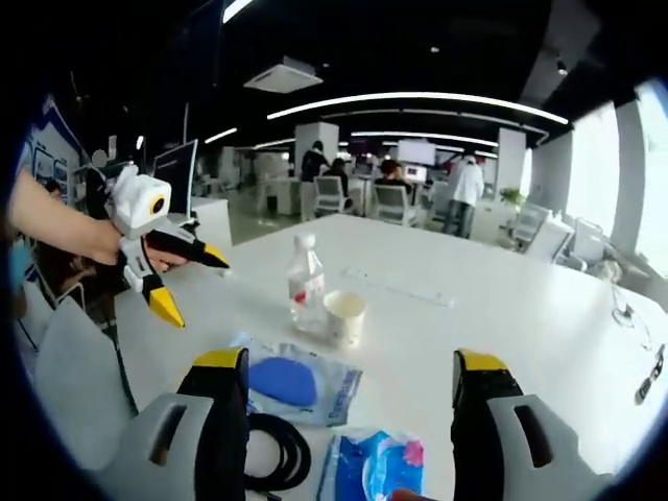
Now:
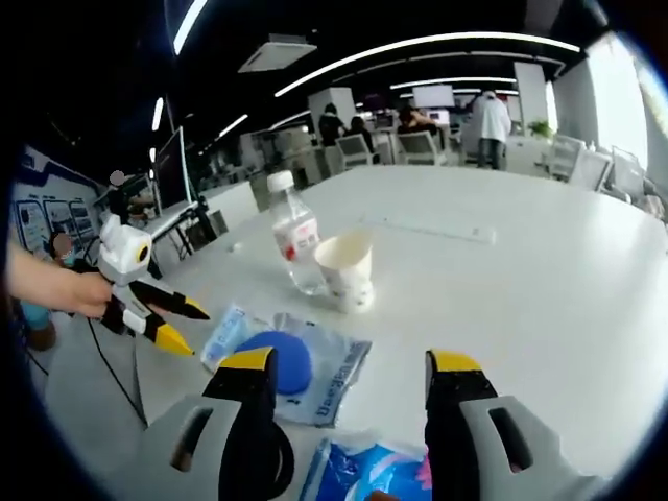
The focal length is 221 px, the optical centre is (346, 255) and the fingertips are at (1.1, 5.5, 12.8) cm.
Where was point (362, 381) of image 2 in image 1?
[358, 396]
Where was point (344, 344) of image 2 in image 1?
[342, 371]
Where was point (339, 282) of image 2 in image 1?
[341, 326]
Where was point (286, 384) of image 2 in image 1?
[298, 397]
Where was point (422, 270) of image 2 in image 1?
[396, 323]
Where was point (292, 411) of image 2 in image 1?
[307, 417]
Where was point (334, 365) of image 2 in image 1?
[336, 385]
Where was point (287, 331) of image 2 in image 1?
[292, 358]
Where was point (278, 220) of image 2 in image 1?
[291, 268]
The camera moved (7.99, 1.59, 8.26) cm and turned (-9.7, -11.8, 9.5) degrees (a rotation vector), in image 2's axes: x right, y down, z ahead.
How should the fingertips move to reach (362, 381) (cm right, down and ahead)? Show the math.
Match in image 1: (358, 396)
Lens distortion: too large to triangulate
Estimated depth ≈ 19.1 cm
Right of the camera ≈ 1.5 cm
Down from the camera ≈ 12.5 cm
From the fingertips = (right, down, depth) - fingertips = (1.5, 12.5, 19.1) - (1.1, 5.5, 12.8) = (0.4, 7.0, 6.3) cm
If I closed now, would that point be between the fingertips? no
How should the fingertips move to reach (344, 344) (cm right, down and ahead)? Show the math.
Match in image 1: (342, 371)
Lens distortion: small
Corrected for the turn = (342, 371) rotated by (9.7, 11.8, -9.5) degrees = (402, 325)
Parallax in x = 402 - 344 = 58 px
Pixels from centre = 402 - 346 = 56 px
Depth = (focal length * move right - pixels from centre * move ahead) / parallax = (221 * 7.99 - 56 * 8.26) / 58 = (1765.79 - 462.56) / 58 = 1303.23 / 58 = 22.5 cm
Right of the camera ≈ -0.2 cm
Down from the camera ≈ 9.8 cm
From the fingertips = (right, down, depth) - fingertips = (-0.2, 9.8, 22.5) - (1.1, 5.5, 12.8) = (-1.3, 4.3, 9.7) cm
If I closed now, would that point be between the fingertips? no
